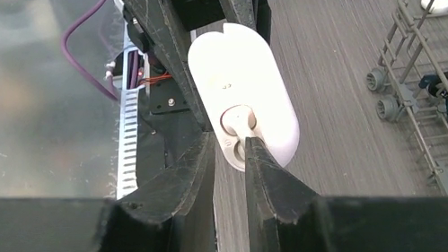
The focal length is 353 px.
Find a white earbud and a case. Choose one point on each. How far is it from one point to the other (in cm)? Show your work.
White earbud: pixel (238, 121), depth ≈ 15.3 cm
Case: pixel (261, 79), depth ≈ 14.4 cm
Gap across the image ≈ 2.0 cm
Depth gap = 15.3 - 14.4 = 0.9 cm
Total distance = √(gap across the image² + depth gap²) = √(2.0² + 0.9²) = 2.2 cm
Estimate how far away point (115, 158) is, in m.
0.496
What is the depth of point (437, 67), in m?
0.335
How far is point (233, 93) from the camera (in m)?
0.152
